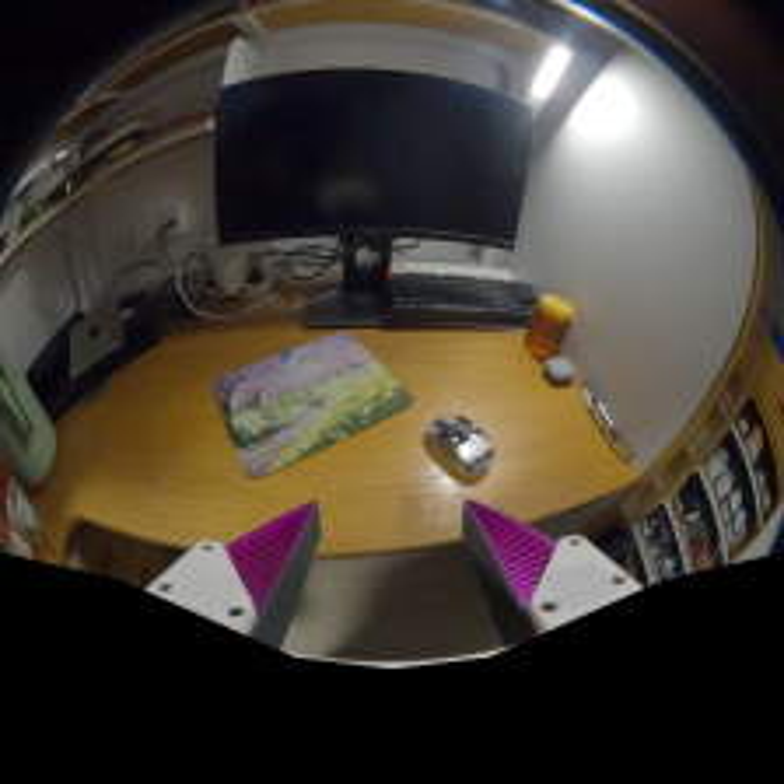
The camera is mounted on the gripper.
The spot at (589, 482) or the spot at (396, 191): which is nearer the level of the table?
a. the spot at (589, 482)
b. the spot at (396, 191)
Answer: a.
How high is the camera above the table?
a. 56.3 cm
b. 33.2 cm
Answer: b.
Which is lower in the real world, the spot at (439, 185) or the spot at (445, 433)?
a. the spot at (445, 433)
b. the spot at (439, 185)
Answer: a.
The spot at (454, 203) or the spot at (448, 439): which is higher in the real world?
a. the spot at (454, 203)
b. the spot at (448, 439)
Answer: a.
